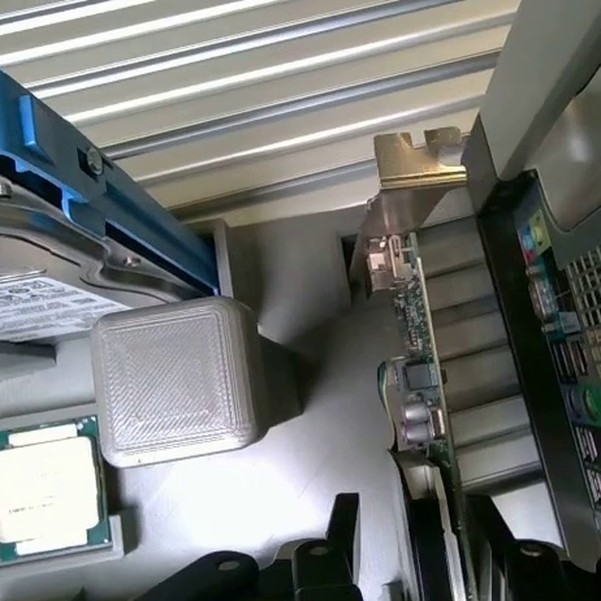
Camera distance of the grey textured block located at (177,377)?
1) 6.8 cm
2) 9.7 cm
2

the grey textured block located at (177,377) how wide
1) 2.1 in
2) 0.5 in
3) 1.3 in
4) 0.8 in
3

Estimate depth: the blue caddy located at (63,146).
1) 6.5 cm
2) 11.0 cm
2

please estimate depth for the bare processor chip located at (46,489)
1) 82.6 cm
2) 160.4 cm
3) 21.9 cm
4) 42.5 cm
3

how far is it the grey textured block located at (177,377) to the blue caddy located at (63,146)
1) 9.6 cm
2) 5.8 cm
2

